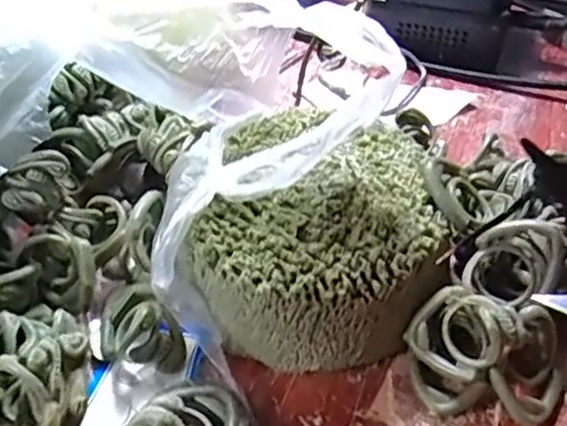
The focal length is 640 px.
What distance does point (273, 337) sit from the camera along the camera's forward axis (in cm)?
22.5

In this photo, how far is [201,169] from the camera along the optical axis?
233 millimetres

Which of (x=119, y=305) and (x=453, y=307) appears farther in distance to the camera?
(x=119, y=305)

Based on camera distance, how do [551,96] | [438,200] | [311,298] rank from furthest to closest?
[551,96]
[438,200]
[311,298]

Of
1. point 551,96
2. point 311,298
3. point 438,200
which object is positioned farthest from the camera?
point 551,96

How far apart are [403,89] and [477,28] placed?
0.051 m

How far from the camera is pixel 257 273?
0.706 ft

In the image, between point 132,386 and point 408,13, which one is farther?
point 408,13

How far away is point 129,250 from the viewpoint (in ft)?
0.820

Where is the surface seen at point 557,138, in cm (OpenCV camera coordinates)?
(14.1, -3.8, 32.6)

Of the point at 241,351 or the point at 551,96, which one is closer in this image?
the point at 241,351

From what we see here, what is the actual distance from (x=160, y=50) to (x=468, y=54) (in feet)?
0.648

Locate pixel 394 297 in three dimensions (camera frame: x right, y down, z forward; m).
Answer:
(0.038, 0.029, 0.220)

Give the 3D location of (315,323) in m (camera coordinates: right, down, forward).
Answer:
(0.011, 0.038, 0.218)

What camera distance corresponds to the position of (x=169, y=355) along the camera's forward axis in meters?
0.230

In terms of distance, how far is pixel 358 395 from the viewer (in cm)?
22.7

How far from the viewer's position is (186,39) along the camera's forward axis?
240mm

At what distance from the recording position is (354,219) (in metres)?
0.229

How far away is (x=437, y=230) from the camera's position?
0.751 feet

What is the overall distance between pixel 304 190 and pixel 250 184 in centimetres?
2.1

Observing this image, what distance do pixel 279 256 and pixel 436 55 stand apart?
7.99 inches

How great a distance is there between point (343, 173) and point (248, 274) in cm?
5.7

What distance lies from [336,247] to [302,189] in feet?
0.098
